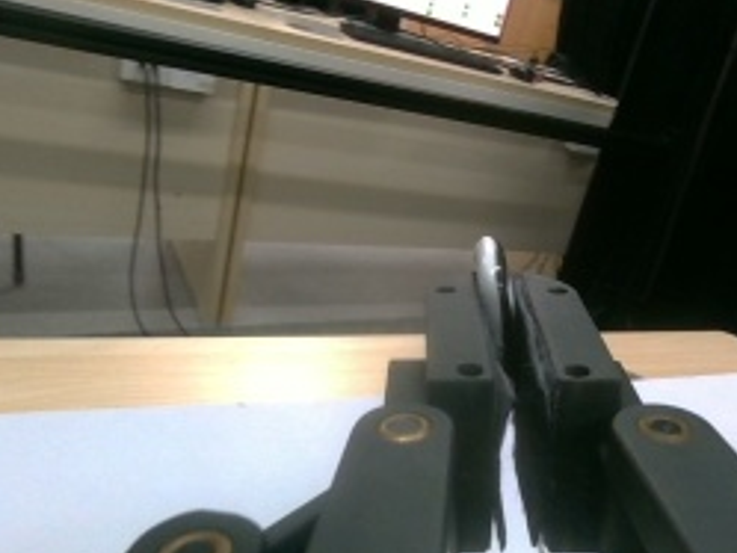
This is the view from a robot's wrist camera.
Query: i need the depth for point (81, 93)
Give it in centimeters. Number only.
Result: 122.7
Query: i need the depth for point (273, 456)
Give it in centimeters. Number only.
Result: 34.7
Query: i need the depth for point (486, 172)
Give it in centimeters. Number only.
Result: 169.2
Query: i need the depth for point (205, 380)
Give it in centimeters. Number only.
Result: 42.7
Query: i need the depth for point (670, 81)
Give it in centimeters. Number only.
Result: 130.5
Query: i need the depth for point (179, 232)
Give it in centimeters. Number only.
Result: 143.2
